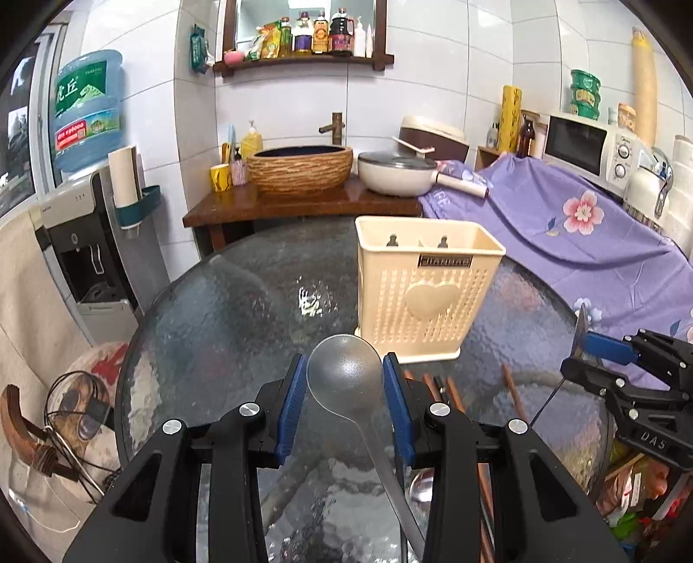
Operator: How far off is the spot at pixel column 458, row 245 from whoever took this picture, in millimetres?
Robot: Looks like 286 millimetres.
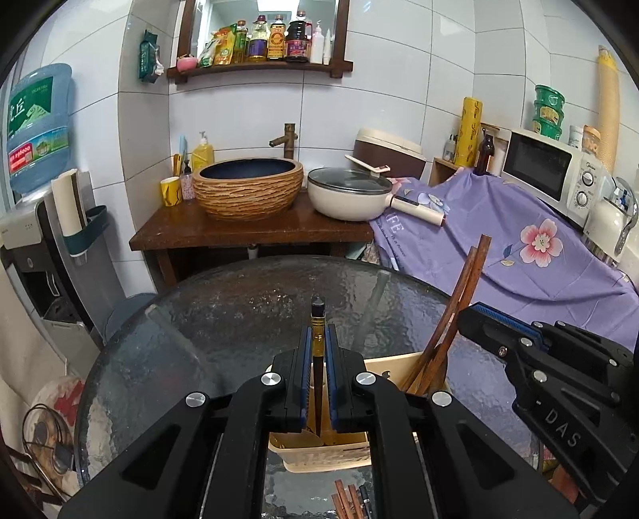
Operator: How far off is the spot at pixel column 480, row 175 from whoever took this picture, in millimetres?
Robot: Looks like 816 millimetres.
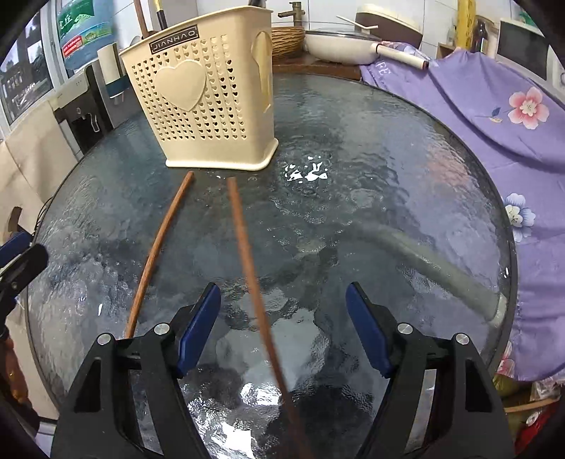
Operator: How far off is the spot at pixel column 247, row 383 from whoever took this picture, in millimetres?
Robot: Looks like 101 millimetres.
